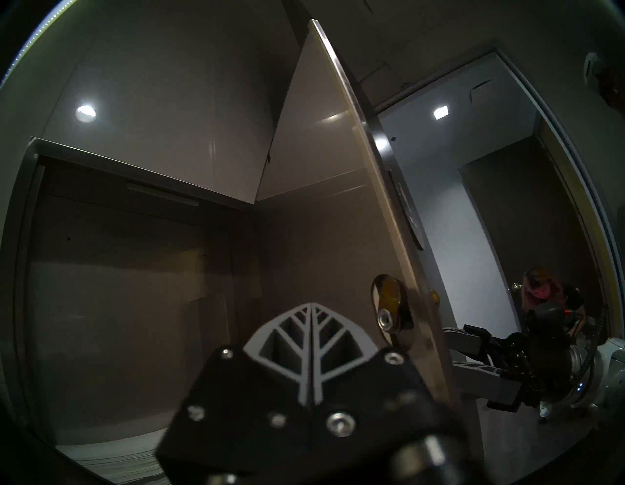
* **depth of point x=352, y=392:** 6.2 cm
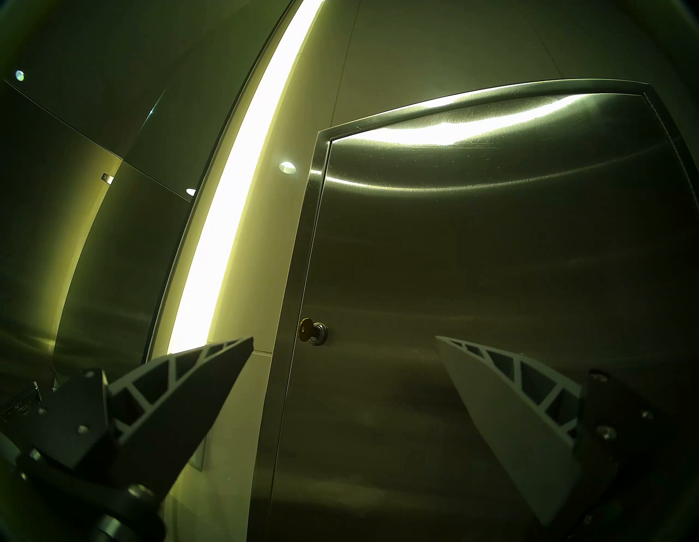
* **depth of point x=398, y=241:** 25.0 cm
